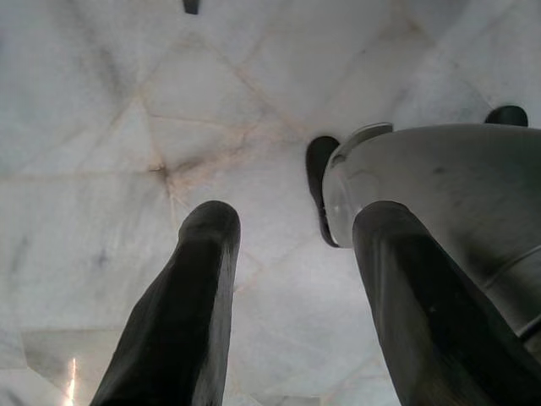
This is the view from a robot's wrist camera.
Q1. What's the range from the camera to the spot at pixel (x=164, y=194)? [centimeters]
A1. roughly 60.0 centimeters

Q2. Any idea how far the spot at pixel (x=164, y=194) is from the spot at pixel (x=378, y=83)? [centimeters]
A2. roughly 40.6 centimeters

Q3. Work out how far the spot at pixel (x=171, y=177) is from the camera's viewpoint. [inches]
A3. roughly 23.3 inches

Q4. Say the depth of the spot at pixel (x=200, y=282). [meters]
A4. roughly 0.065 meters

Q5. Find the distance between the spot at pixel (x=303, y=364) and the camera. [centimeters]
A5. roughly 65.3 centimeters

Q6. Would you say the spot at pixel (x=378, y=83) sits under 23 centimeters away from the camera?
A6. no

